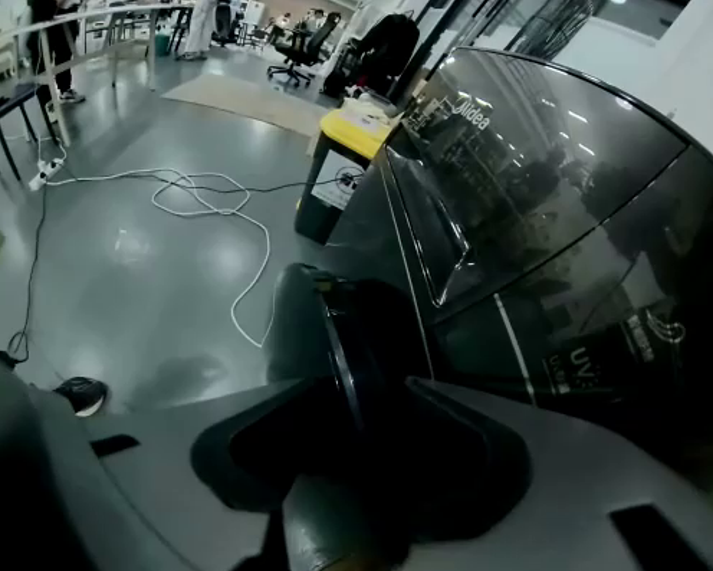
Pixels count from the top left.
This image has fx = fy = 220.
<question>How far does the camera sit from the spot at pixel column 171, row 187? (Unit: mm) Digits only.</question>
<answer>831</answer>
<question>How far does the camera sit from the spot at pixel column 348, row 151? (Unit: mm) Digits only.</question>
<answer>681</answer>
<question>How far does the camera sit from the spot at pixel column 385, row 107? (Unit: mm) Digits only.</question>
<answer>1221</answer>
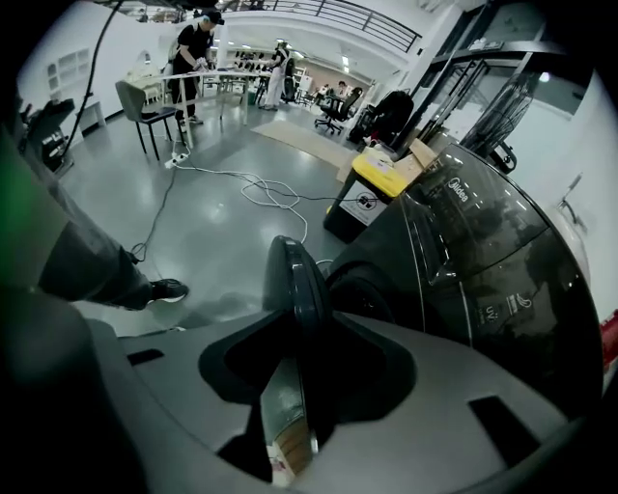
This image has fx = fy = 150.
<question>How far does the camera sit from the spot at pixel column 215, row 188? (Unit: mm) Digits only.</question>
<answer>1005</answer>
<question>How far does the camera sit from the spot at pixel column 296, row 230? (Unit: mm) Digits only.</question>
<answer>1059</answer>
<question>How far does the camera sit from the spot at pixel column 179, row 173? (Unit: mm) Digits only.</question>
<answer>954</answer>
